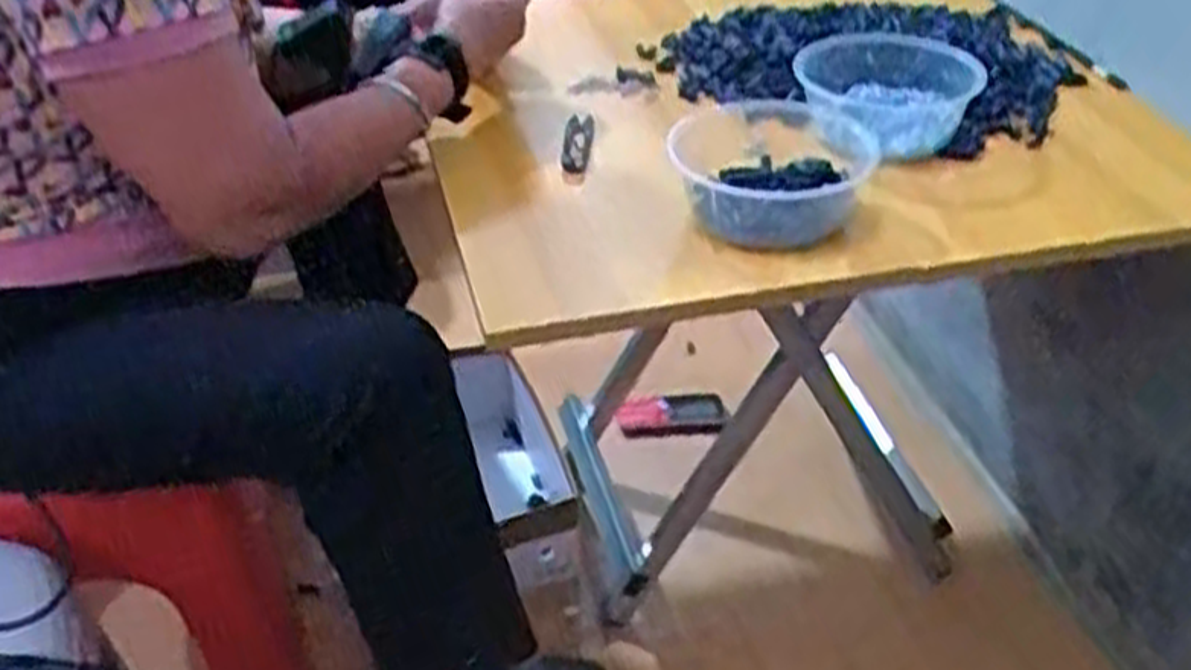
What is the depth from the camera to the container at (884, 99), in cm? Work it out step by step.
Edges: (794, 76), (988, 76)
Physical size across the line of sight ≈ 15.4 cm
Apparent size = 988 - 794 = 194 px
Focal length ≈ 1220 px
Distance = focal length · physical size / apparent size = 1220 · 15.4 / 194 = 96.8 cm
